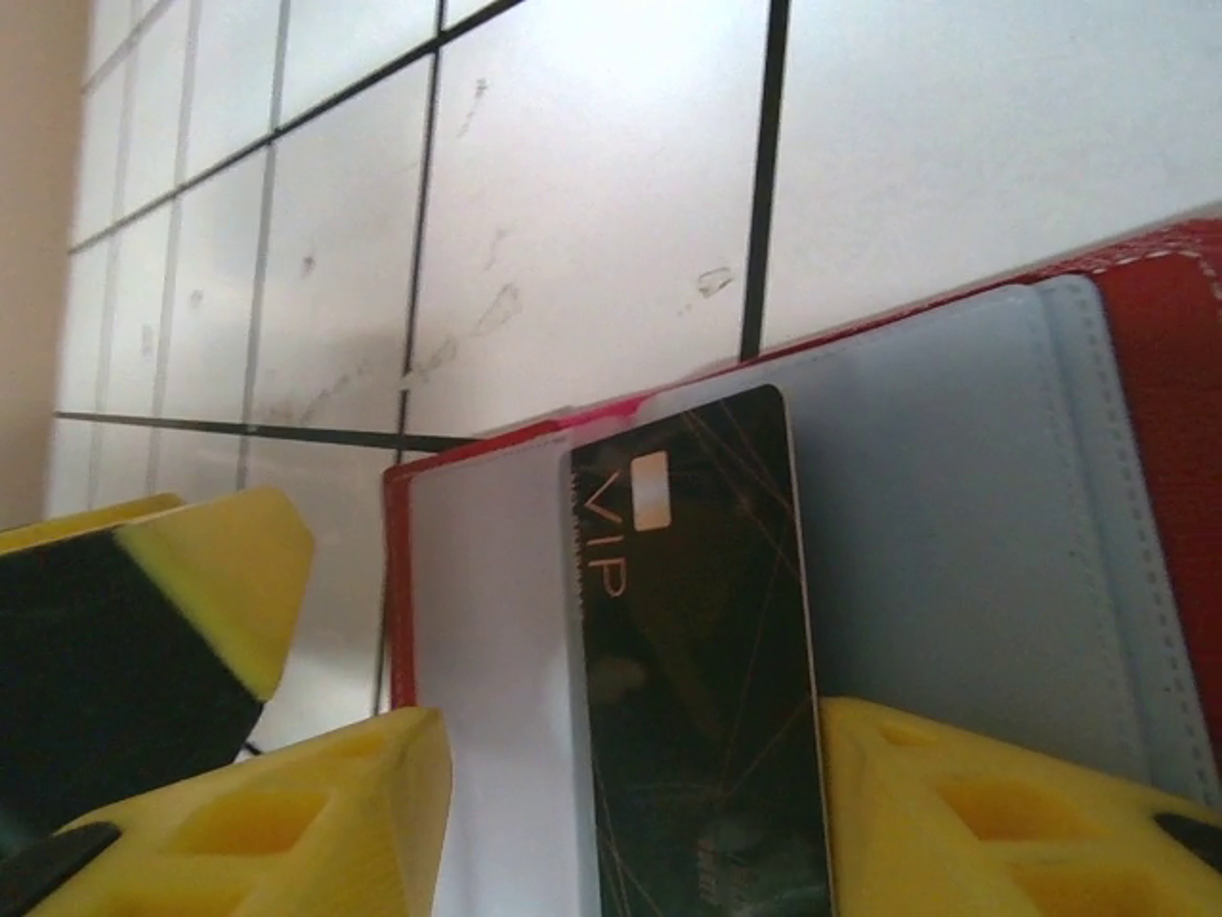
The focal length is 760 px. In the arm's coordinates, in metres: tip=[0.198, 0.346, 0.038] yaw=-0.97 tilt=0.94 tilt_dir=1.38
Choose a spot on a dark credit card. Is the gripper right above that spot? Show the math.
Dark credit card: at (697, 669)
Where the gripper would land: (680, 732)
Gap right in the picture ≈ 0.003 m
Gap up in the picture ≈ 0.008 m
Picture right, in the arm's axes = (cos(yaw), sin(yaw)) = (cos(-0.97), sin(-0.97)) = (0.565, -0.825)
Picture up, in the arm's axes = (-sin(yaw), cos(yaw)) = (0.825, 0.565)
Move = gap right × picture right + gap up × picture up = 0.003 × (0.565, -0.825) + 0.008 × (0.825, 0.565) = (0.008, 0.002) m
Goal = tip + move = (0.198, 0.346) + (0.008, 0.002) = (0.206, 0.348) m
Distance to move = √(0.008² + 0.002²) = 0.008 m
Lined up (within 0.02 m)? 0.008 < 0.02, so yes
